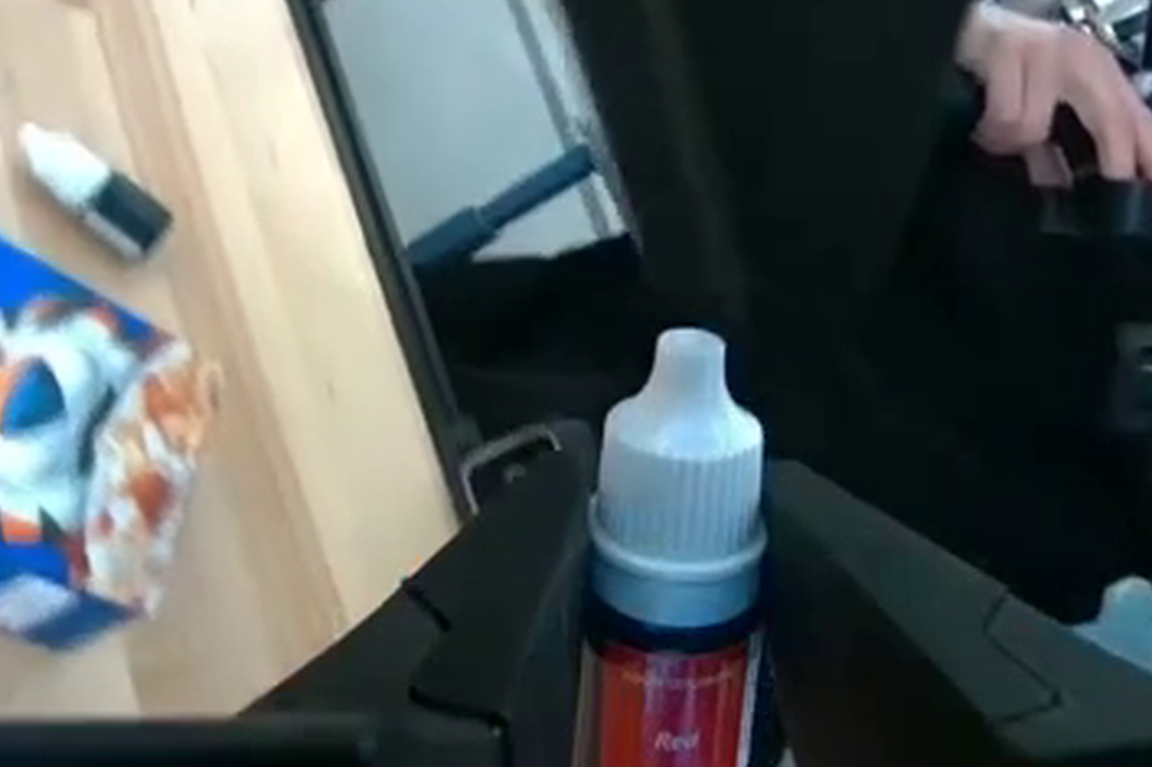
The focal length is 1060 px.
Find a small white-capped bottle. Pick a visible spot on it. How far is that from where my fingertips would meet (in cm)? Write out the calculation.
Where the fingertips would meet: pixel (671, 502), depth ≈ 11.0 cm
Small white-capped bottle: pixel (102, 197), depth ≈ 31.4 cm
Ahead = object depth - fingertip depth = 31.4 - 11.0 = 20.4 cm
Right of the fingertips ≈ -15.0 cm
Down from the fingertips ≈ -5.5 cm
Distance = √(ahead² + right² + down²) = √(20.4² + (-15.0)² + (-5.5)²) = 25.9 cm
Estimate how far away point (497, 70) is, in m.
2.330
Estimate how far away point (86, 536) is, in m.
0.238
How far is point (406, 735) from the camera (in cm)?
3.9
